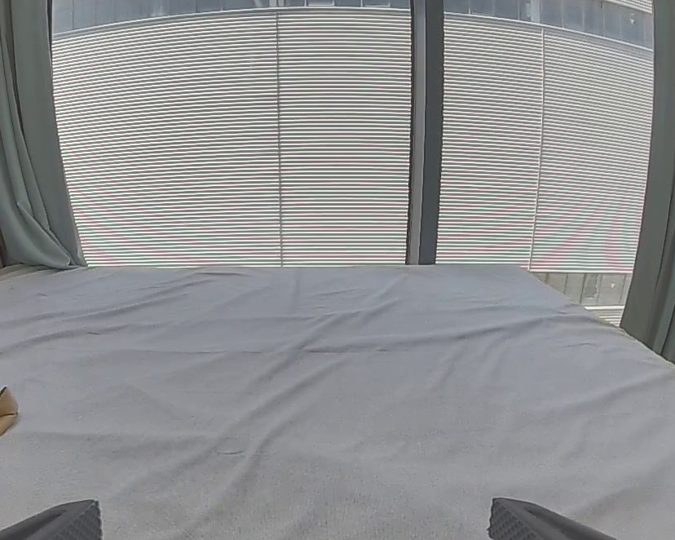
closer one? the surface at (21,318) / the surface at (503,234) the surface at (21,318)
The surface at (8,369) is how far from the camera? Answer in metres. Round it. roughly 0.7m
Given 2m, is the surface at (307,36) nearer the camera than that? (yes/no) yes
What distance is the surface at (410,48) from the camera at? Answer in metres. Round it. roughly 1.5m
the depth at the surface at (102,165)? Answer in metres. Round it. roughly 1.4m
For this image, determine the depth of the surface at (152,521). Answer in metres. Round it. roughly 0.4m
